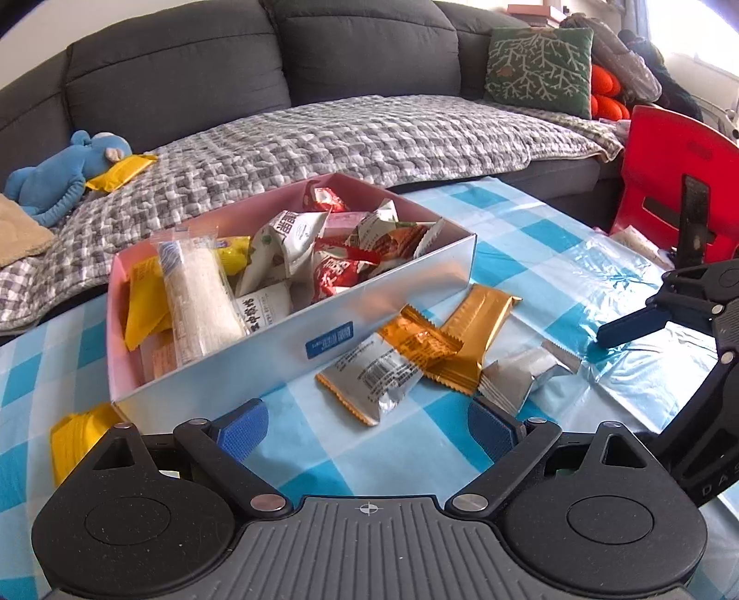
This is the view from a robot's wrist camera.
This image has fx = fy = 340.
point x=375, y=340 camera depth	20.3 cm.
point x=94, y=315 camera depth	26.3 cm.
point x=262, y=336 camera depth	16.9 cm.
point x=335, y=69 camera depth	73.3 cm.
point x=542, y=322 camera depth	22.7 cm.
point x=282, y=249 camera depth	23.5 cm.
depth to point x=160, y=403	15.0 cm.
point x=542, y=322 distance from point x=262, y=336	18.8 cm.
